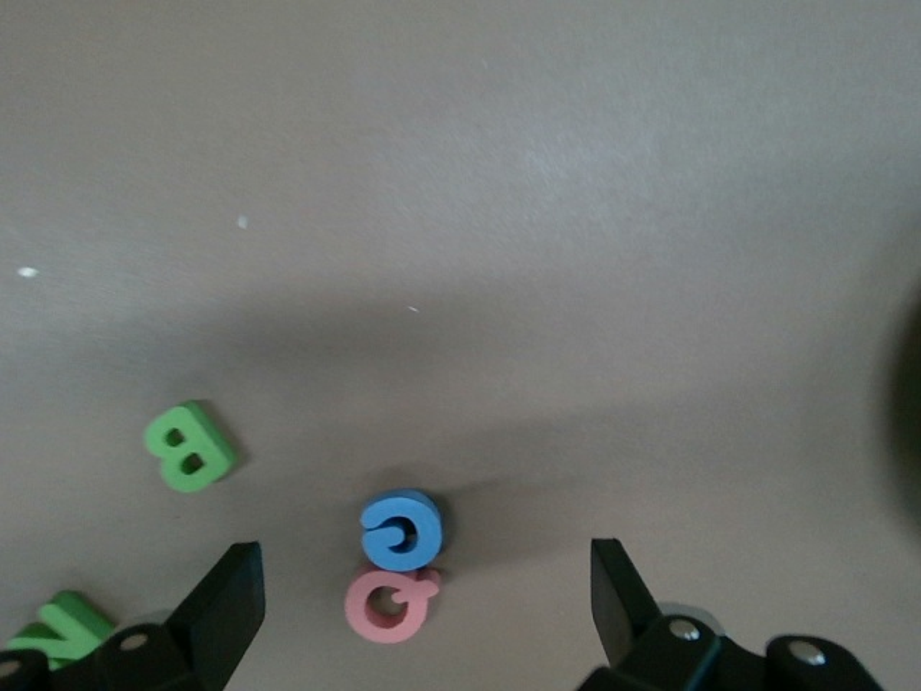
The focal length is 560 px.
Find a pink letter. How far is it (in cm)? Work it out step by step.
Location: (413, 586)
Edge pixels: (345, 603), (426, 607)
Span in the image = √((426 − 345)² + (607 − 603)²) = 81 px
Physical span ≈ 3.2 cm
Depth = focal length × physical span ÷ span in the image = 560 × 3.2 ÷ 81 = 22.1 cm
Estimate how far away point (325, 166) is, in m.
0.199
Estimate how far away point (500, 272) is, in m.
0.206
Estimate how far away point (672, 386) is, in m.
0.215
